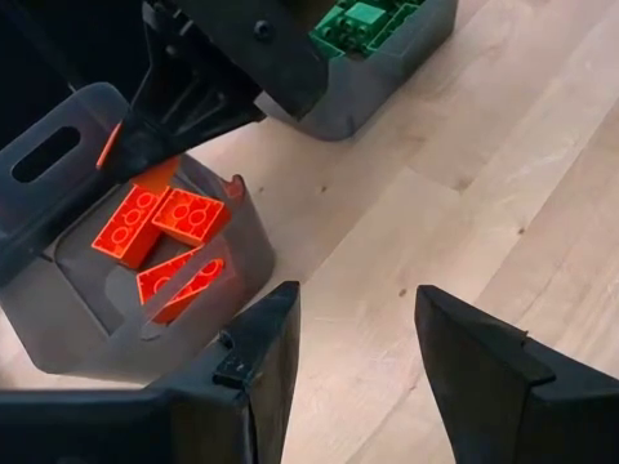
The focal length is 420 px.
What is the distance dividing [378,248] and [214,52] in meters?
0.162

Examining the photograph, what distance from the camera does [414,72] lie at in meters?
0.347

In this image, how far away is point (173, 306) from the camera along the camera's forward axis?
232 mm

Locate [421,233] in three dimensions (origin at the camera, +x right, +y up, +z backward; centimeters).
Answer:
(7.3, -0.1, -27.4)

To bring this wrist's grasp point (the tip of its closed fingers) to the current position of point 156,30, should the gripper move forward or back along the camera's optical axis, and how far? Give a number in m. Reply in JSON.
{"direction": "forward", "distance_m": 0.046}

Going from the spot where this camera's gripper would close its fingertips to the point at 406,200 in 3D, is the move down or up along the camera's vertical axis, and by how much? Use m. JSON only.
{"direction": "up", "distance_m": 0.042}

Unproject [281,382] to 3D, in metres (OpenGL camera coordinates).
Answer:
(-0.006, -0.030, -0.084)

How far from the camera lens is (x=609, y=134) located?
276 mm

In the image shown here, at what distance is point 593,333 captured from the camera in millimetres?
219

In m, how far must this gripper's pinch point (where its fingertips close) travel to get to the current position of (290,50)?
0.080

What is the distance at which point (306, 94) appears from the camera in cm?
13.4

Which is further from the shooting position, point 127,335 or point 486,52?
point 486,52

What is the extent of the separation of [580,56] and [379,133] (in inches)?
6.52

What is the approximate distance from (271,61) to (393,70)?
215mm

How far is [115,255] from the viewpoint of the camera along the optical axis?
11.54 inches

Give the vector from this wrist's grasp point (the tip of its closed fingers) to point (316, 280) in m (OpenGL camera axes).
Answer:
(-0.008, -0.012, -0.168)

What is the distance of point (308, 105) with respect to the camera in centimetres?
13.5

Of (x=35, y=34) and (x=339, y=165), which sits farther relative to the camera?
(x=35, y=34)

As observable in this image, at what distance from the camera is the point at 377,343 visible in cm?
24.5

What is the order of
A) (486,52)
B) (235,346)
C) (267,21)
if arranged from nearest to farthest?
(235,346)
(267,21)
(486,52)

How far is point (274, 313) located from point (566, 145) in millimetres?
278

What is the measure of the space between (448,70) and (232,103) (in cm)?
23.5

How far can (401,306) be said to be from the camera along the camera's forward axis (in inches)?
9.96

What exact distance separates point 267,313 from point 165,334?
16.5 centimetres

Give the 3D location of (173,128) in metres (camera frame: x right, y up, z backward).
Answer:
(-0.061, 0.046, -0.187)

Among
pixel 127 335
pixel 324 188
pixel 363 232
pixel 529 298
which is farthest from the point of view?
pixel 324 188

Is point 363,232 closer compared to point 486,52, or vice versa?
point 363,232
